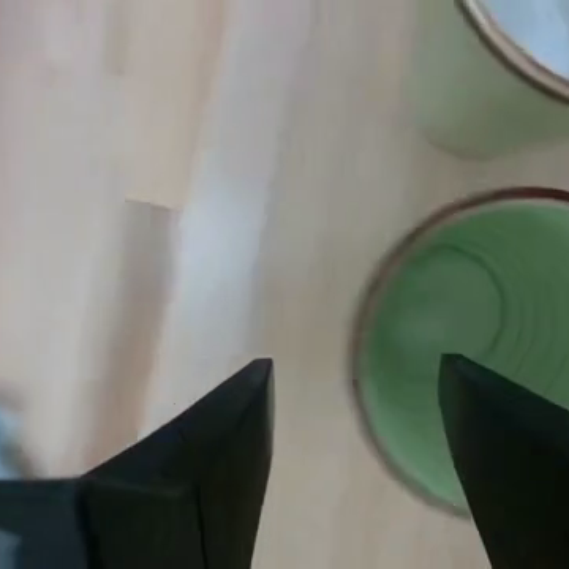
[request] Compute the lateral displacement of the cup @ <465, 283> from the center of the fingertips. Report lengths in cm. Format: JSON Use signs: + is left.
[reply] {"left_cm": -7.3}
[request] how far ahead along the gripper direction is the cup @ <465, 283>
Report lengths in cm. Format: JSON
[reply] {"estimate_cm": 15.9}
